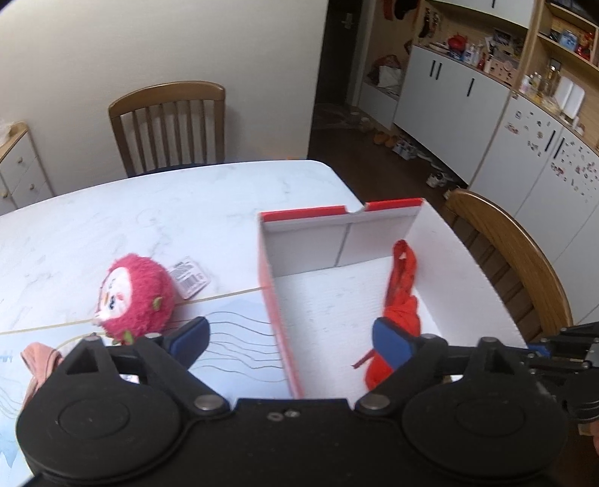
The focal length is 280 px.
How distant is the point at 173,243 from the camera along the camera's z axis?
1.225ft

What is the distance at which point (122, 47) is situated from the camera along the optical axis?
691 millimetres

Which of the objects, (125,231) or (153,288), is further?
(125,231)

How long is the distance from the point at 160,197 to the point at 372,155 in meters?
2.060

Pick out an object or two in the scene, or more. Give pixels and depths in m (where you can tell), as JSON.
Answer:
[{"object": "bench", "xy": [167, 209], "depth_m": 0.419}, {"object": "paper tag", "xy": [189, 277], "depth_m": 0.338}, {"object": "box", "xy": [278, 330]}]

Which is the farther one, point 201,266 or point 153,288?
point 201,266

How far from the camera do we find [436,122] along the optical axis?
1850 mm

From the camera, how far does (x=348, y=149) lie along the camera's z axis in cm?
221.3

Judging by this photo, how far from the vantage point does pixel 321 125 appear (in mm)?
2459

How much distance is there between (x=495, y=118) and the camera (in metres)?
1.349

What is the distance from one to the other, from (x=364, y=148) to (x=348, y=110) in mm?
732

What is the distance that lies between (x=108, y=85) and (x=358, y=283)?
1123mm

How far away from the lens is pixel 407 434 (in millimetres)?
43

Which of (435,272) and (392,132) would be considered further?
(392,132)

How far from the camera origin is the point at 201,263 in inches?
13.99

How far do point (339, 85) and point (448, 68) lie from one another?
1.376 metres

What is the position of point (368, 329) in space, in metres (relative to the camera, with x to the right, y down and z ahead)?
(0.081, 0.100, 0.313)

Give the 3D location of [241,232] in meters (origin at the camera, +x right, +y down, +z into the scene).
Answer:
(-0.084, -0.017, 0.402)
